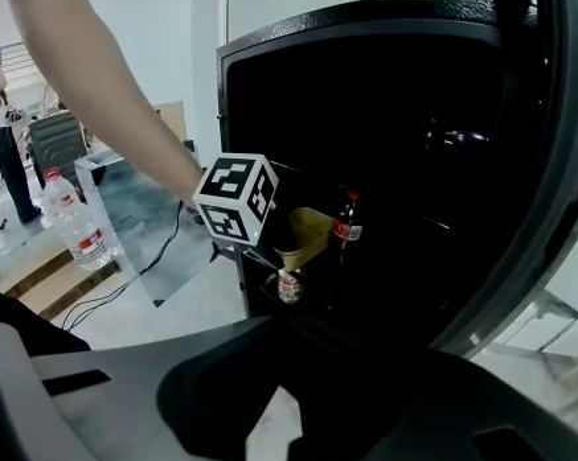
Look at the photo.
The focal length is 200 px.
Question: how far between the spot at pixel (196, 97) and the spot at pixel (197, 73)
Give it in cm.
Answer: 12.7 centimetres

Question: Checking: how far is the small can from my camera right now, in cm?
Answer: 43.9 centimetres

